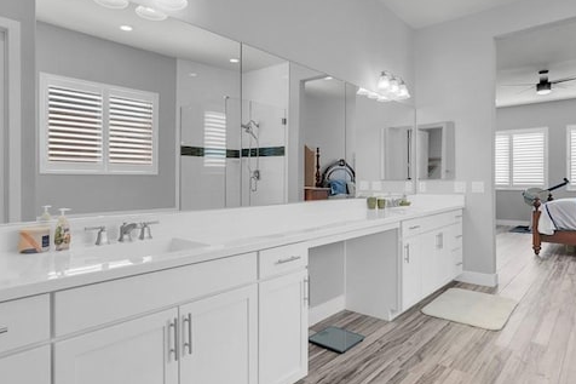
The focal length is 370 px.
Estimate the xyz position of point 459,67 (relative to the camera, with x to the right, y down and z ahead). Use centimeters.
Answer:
(191, -139, 408)

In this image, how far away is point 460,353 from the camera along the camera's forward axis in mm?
2412

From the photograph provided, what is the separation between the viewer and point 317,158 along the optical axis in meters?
2.87

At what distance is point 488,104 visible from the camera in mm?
3884

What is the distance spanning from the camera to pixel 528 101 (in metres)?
7.96

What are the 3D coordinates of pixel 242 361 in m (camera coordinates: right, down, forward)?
(-0.19, 0.72, 1.59)

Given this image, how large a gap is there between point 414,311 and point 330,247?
3.04ft

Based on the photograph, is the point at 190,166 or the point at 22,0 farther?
the point at 190,166

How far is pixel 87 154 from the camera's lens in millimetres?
1621

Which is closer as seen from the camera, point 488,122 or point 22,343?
point 22,343

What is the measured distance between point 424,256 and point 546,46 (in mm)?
3745

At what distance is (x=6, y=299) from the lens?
0.97 m

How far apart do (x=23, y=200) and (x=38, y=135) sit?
10.4 inches

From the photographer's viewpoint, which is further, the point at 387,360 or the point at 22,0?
the point at 387,360

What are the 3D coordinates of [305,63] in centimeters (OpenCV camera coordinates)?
(13, -96, 274)

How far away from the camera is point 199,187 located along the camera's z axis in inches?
79.3

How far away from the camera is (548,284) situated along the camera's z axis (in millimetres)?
3993

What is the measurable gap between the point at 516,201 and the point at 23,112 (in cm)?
946

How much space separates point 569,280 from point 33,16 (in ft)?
17.2

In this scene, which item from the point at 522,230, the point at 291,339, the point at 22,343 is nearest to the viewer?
the point at 22,343

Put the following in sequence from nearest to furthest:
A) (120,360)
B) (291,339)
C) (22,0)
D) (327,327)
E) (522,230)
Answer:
(120,360) < (22,0) < (291,339) < (327,327) < (522,230)

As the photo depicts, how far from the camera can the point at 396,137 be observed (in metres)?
3.97

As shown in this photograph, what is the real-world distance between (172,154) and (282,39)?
47.3 inches
